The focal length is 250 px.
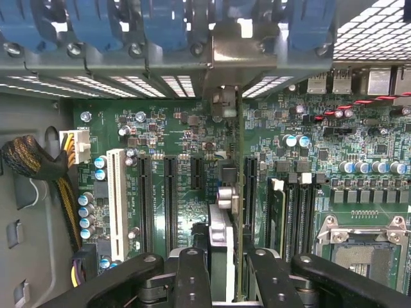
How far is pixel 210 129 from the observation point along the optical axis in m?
0.195

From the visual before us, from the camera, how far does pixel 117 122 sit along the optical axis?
0.194 m

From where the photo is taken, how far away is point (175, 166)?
195 millimetres

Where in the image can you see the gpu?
[238,161]

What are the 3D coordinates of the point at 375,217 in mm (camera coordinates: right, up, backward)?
(140, -50, -204)

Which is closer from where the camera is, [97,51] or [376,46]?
[97,51]

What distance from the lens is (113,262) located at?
20.2 cm

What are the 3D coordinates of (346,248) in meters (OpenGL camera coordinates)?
(0.116, -0.075, -0.206)

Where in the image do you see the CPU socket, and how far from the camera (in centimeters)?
[365, 251], 20.6 centimeters

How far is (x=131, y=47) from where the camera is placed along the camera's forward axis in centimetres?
8.1

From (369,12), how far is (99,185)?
7.48 inches

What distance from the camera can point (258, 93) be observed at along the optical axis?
15.4 centimetres

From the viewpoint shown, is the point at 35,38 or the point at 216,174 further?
the point at 216,174

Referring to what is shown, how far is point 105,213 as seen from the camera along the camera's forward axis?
0.203 metres

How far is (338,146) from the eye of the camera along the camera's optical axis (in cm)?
19.7

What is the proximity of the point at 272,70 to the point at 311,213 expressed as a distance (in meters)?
0.149

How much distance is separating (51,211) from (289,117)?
18.8 cm

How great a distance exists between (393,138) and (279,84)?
0.138m

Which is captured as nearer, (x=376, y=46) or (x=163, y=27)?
(x=163, y=27)
